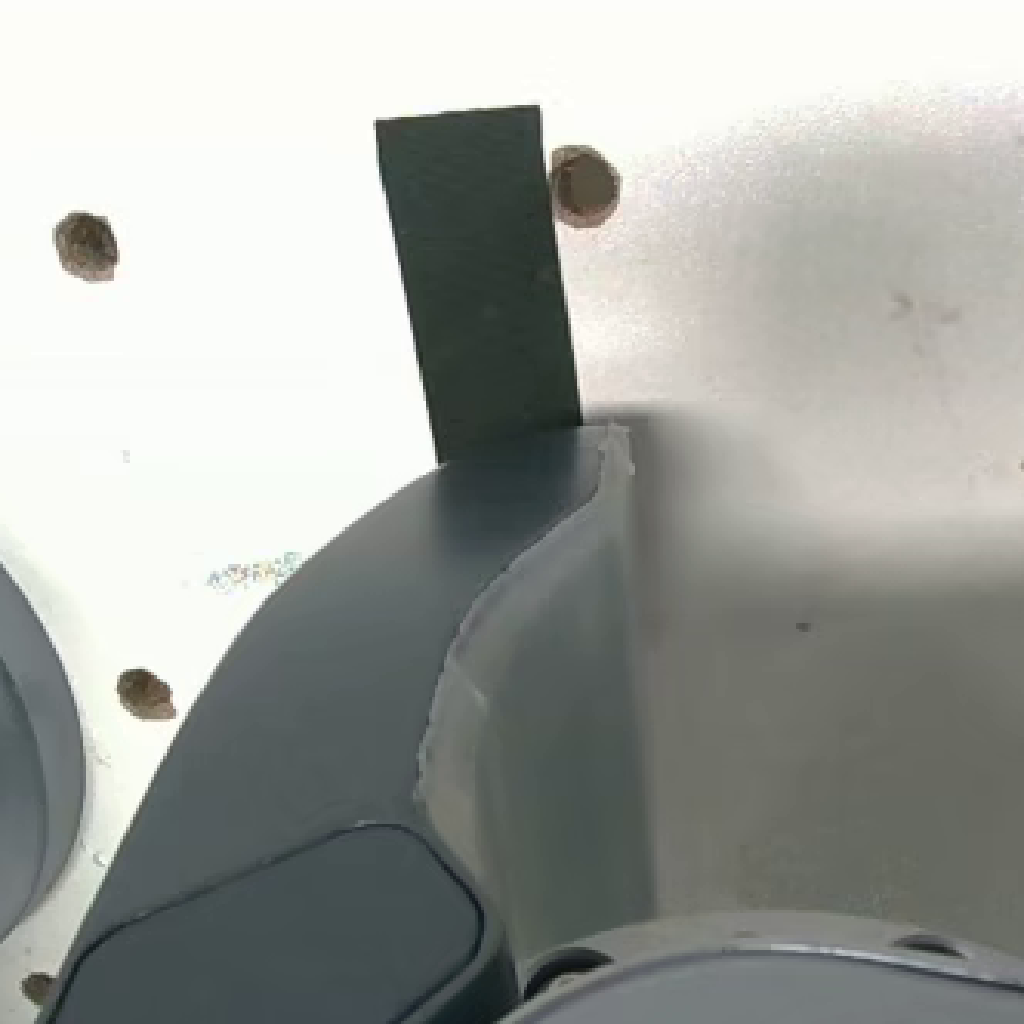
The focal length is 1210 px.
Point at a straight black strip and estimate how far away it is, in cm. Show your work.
Position in the image: (473, 272)
Edges: (405, 293), (558, 273)
Apparent size = √((558 − 405)² + (293 − 273)²) = 154 px
Real size ≈ 1.9 cm
Depth = focal length × real size ÷ apparent size = 1210 × 1.9 ÷ 154 = 14.9 cm
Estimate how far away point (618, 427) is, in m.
0.142
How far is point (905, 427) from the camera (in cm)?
14.9
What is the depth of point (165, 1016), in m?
0.067
